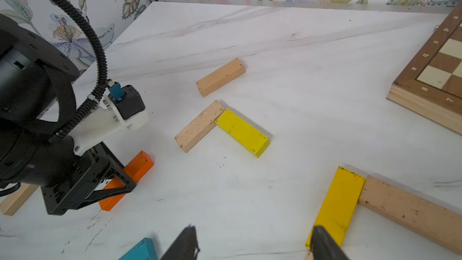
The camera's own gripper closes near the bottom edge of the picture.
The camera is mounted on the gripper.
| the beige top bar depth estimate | 20.6 cm |
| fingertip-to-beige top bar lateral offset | 15.9 cm to the right |
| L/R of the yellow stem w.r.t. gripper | right |
